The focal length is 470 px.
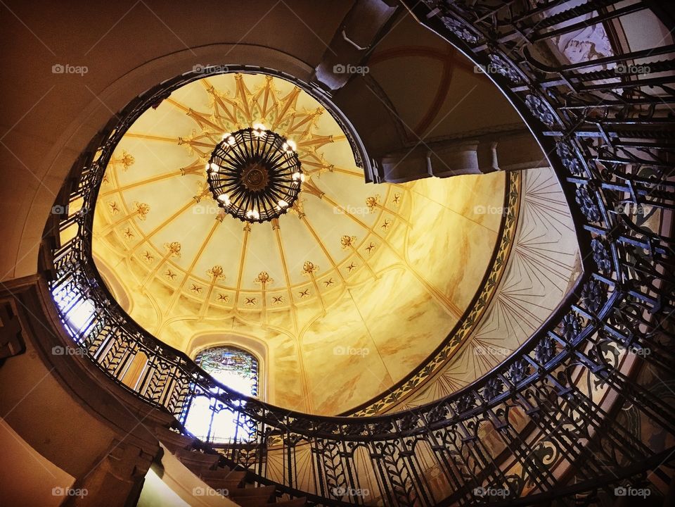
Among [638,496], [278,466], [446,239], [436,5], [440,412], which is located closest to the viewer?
[638,496]

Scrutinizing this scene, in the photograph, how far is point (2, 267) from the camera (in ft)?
15.8

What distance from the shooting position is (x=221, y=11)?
4961 mm

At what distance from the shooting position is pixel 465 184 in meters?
12.0

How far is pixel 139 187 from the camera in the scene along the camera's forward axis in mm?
14359

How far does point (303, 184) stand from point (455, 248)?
19.0 ft

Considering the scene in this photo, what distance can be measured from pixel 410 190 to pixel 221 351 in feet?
23.8

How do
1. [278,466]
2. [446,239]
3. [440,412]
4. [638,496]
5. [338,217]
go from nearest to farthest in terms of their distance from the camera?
[638,496] < [440,412] < [278,466] < [446,239] < [338,217]

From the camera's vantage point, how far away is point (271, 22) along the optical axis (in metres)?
5.20

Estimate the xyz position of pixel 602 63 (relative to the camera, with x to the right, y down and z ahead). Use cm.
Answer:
(177, -126, 312)

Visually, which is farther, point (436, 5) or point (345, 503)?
point (345, 503)

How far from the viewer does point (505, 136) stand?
6.86 meters

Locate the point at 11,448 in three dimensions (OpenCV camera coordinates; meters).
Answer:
(-3.21, 1.92, 4.61)

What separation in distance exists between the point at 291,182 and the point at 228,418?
6.71 metres

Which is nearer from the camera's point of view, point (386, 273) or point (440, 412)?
point (440, 412)

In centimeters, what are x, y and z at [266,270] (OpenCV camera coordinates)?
(-237, 57, 1558)

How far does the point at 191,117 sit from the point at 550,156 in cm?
1252

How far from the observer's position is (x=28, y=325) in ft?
16.6

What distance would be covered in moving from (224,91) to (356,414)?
10099mm

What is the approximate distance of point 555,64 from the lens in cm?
515

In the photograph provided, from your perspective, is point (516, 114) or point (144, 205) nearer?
point (516, 114)

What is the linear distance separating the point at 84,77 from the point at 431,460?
7.84m

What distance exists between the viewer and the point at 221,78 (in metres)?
14.1
